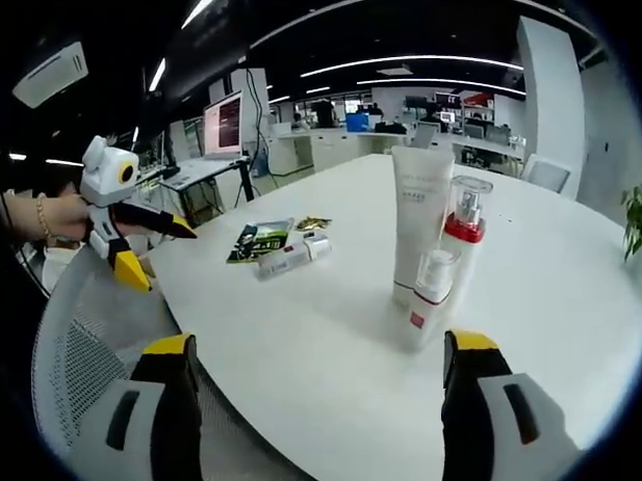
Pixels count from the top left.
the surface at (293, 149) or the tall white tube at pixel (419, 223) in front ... the tall white tube at pixel (419, 223)
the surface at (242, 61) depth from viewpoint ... 16.4 in
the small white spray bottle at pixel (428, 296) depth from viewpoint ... 6.3 in
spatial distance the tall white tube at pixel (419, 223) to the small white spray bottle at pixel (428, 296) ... 3.0 in
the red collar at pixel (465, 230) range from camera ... 6.3 in
